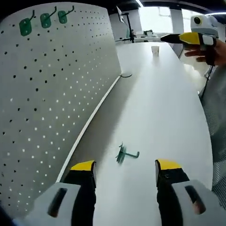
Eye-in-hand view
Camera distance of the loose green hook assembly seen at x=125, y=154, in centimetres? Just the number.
20.4
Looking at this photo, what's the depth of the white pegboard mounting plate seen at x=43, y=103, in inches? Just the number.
6.4
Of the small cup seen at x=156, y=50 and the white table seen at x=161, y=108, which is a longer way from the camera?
small cup
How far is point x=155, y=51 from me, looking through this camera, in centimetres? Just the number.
64.5
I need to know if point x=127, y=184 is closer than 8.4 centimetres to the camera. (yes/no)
no
